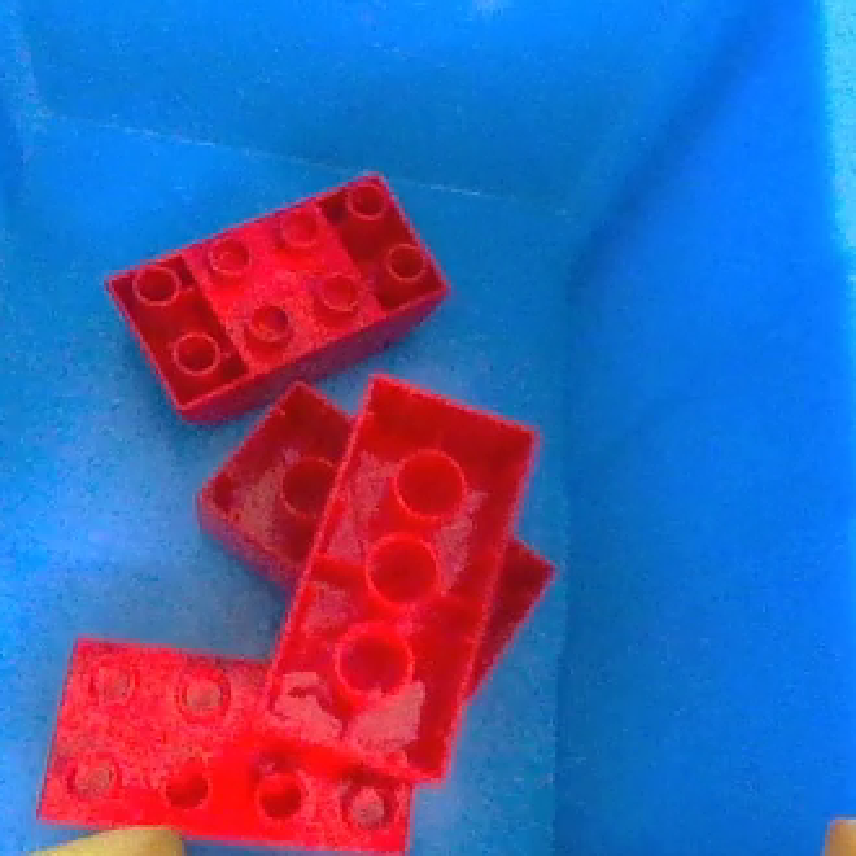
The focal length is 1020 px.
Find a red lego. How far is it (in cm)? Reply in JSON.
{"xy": [260, 504], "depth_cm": 20.1}
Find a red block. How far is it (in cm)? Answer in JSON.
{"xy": [320, 284], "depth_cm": 20.5}
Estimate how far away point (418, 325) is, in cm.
23.0
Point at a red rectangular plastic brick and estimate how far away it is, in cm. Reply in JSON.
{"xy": [395, 595], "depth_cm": 17.4}
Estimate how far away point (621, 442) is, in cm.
19.9
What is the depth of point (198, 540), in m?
0.207
